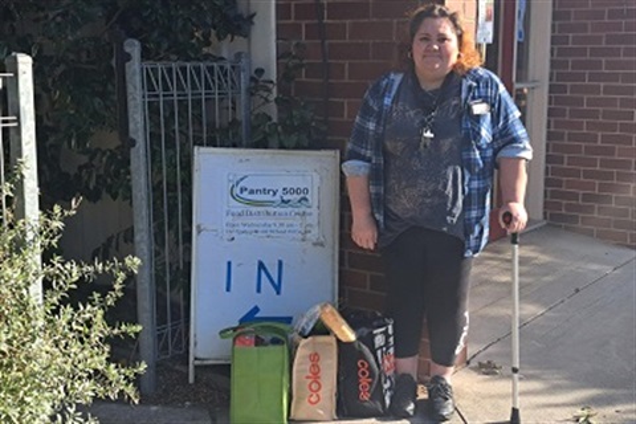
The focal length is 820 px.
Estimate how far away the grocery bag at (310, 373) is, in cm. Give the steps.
Opposite edges: (314, 335), (312, 421)
True size ≈ 39.4 cm
Size in pixels = √((314 - 312)² + (421 - 335)²) = 86 px
Depth = focal length × true size / size in pixels = 820 × 39.4 / 86 = 375.7 cm
